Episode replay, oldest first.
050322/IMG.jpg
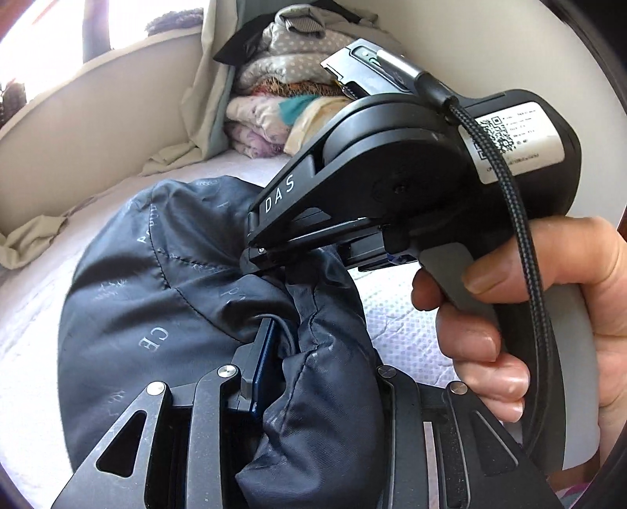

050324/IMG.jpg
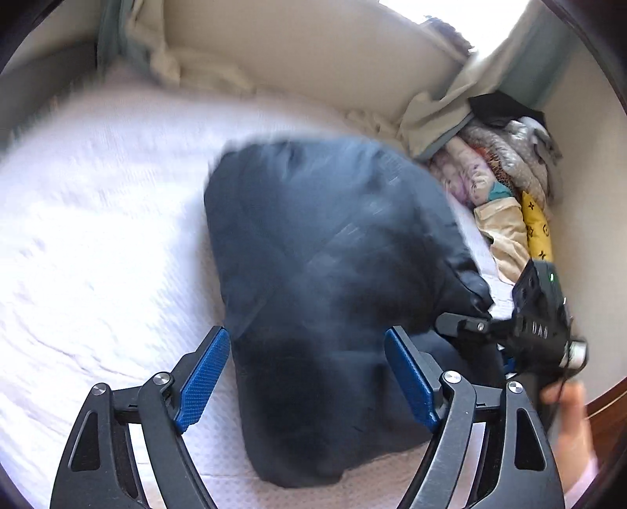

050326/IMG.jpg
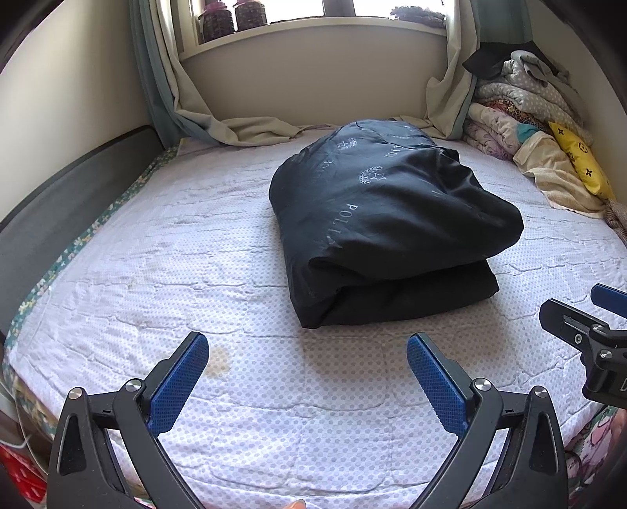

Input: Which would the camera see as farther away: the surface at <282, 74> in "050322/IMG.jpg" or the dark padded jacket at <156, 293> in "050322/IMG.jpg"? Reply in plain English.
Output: Of the surface at <282, 74> in "050322/IMG.jpg" and the dark padded jacket at <156, 293> in "050322/IMG.jpg", the more distant from the viewpoint is the surface at <282, 74> in "050322/IMG.jpg".
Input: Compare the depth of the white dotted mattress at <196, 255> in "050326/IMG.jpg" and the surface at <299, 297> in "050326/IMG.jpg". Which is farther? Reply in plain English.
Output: Given the white dotted mattress at <196, 255> in "050326/IMG.jpg" and the surface at <299, 297> in "050326/IMG.jpg", the farther one from the lens is the white dotted mattress at <196, 255> in "050326/IMG.jpg".
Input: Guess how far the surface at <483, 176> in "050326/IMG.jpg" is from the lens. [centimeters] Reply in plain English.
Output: The depth at the surface at <483, 176> in "050326/IMG.jpg" is 45.8 centimeters.
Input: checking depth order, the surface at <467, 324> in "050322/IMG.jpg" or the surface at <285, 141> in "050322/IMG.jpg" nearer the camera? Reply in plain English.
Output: Between the surface at <467, 324> in "050322/IMG.jpg" and the surface at <285, 141> in "050322/IMG.jpg", the one that comes first in depth is the surface at <467, 324> in "050322/IMG.jpg".
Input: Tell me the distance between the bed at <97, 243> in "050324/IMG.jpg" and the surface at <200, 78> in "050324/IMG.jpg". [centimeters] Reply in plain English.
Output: Measured in 3D, the distance from the bed at <97, 243> in "050324/IMG.jpg" to the surface at <200, 78> in "050324/IMG.jpg" is 63.0 centimeters.
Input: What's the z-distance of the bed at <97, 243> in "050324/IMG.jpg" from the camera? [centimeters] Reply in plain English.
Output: The photo places the bed at <97, 243> in "050324/IMG.jpg" at a depth of 21.5 centimeters.
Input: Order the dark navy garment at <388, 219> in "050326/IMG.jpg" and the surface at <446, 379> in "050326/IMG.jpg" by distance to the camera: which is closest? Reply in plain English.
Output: Of the surface at <446, 379> in "050326/IMG.jpg" and the dark navy garment at <388, 219> in "050326/IMG.jpg", the one nearer the lens is the surface at <446, 379> in "050326/IMG.jpg".
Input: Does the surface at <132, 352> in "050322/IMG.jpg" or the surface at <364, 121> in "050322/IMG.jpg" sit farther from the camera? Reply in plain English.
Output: Given the surface at <132, 352> in "050322/IMG.jpg" and the surface at <364, 121> in "050322/IMG.jpg", the farther one from the lens is the surface at <132, 352> in "050322/IMG.jpg".
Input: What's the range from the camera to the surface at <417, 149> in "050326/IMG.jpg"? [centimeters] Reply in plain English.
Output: From where the picture was taken, the surface at <417, 149> in "050326/IMG.jpg" is about 22.8 centimeters away.
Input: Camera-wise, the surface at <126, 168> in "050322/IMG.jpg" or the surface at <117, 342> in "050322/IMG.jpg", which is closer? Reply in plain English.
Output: Comparing the surface at <126, 168> in "050322/IMG.jpg" with the surface at <117, 342> in "050322/IMG.jpg", the nearer to the camera is the surface at <117, 342> in "050322/IMG.jpg".
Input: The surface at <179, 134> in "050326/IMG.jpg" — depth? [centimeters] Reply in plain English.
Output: The z-distance from the camera to the surface at <179, 134> in "050326/IMG.jpg" is 91.2 centimeters.
